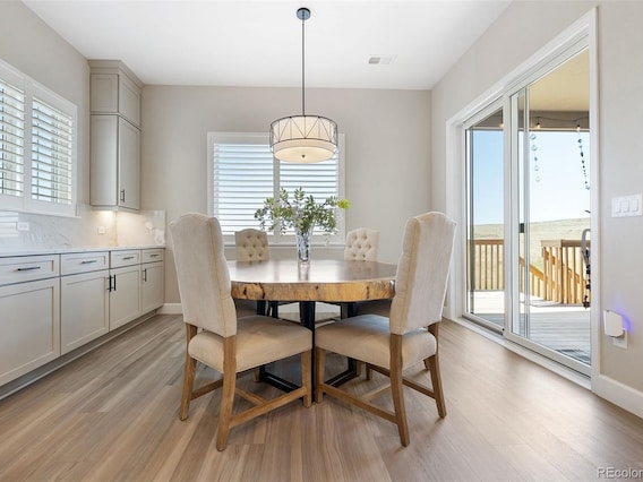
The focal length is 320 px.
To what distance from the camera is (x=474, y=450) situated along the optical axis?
147 cm

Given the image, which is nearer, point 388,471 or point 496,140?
point 388,471

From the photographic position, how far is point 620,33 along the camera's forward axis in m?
1.88

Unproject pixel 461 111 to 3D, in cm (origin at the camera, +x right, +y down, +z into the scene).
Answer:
(154, -143, 364)

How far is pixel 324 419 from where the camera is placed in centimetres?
168

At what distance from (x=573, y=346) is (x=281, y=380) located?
2.29 metres

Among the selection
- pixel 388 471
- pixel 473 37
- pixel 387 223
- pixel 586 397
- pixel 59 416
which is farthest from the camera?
pixel 387 223

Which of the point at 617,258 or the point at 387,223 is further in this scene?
the point at 387,223

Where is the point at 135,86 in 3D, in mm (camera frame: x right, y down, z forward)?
(-2310, -1912, 3890)

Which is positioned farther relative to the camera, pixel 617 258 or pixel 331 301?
pixel 617 258

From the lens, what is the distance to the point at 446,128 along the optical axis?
3.96 m

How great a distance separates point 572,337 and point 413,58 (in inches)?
123

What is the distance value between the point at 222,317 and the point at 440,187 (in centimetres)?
347

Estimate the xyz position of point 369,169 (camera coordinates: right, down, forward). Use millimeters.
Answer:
(629, -954, 4309)

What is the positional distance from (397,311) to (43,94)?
358cm

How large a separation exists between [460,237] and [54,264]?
3.91 metres

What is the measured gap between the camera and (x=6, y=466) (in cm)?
130

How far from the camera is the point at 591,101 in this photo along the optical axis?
81.2 inches

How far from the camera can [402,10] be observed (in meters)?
2.83

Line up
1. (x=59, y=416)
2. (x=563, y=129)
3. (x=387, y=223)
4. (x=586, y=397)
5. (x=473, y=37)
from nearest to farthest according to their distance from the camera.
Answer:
(x=59, y=416) < (x=586, y=397) < (x=563, y=129) < (x=473, y=37) < (x=387, y=223)

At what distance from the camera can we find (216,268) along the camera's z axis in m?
1.40

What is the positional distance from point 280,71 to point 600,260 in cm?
353

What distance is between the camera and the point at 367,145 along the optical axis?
14.1ft
